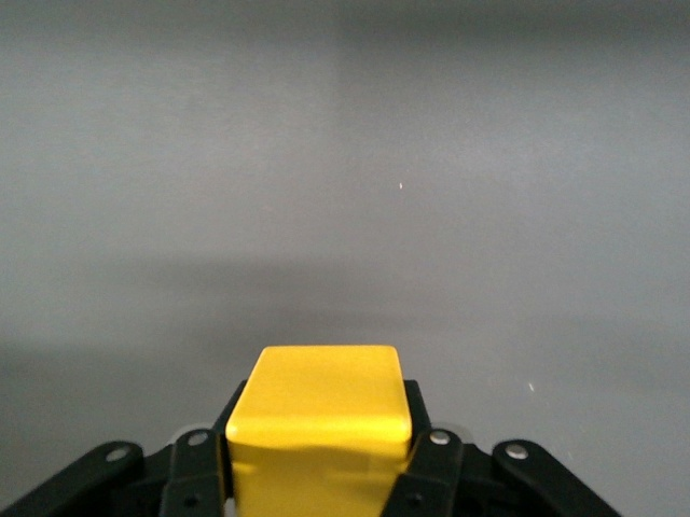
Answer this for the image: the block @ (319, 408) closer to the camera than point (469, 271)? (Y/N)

Y

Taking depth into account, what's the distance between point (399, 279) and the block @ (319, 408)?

11.6 in

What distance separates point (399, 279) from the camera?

15.8 in

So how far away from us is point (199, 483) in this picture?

3.6 in

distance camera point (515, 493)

3.9 in

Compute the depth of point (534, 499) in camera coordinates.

3.6 in

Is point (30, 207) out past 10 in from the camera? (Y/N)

Y

